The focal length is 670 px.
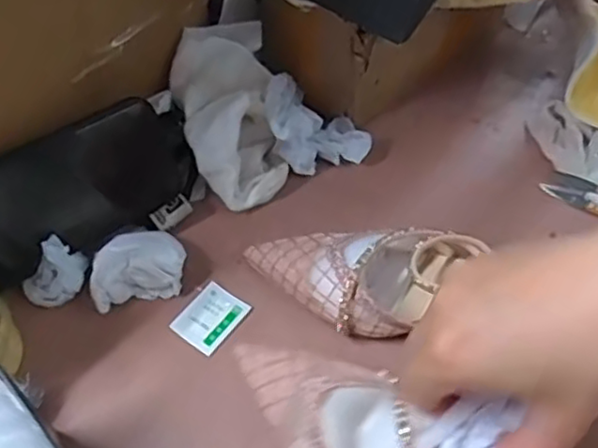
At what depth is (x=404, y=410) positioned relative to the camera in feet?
1.089

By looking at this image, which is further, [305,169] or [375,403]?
[305,169]

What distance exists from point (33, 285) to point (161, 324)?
0.094 meters

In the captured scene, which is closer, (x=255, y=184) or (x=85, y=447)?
(x=85, y=447)

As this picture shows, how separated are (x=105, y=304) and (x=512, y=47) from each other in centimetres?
42.0

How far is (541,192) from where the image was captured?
19.84 inches

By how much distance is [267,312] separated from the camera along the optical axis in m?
0.446

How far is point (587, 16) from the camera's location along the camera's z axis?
505mm

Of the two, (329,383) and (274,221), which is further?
(274,221)

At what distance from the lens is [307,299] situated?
42.9cm

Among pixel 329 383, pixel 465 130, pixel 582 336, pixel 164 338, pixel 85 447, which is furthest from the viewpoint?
pixel 465 130

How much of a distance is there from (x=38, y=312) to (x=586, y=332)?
1.112 feet

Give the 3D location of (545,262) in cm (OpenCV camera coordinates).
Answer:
(9.4, 1.5, 26.5)

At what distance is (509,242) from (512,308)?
234 millimetres

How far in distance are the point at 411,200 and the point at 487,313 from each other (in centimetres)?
25.0

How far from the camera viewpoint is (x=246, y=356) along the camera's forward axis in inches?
15.36

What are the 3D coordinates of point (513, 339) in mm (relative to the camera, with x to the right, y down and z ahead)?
(81, 44, 262)

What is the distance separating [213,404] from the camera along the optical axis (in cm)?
40.5

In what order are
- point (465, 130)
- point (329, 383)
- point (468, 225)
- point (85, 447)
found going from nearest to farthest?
point (329, 383) < point (85, 447) < point (468, 225) < point (465, 130)

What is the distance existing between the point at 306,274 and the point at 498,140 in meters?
0.215

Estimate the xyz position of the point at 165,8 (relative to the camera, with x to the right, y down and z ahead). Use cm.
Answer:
(-9.6, -15.5, 48.2)

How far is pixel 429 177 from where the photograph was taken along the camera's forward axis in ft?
1.706

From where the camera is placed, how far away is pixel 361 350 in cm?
42.9
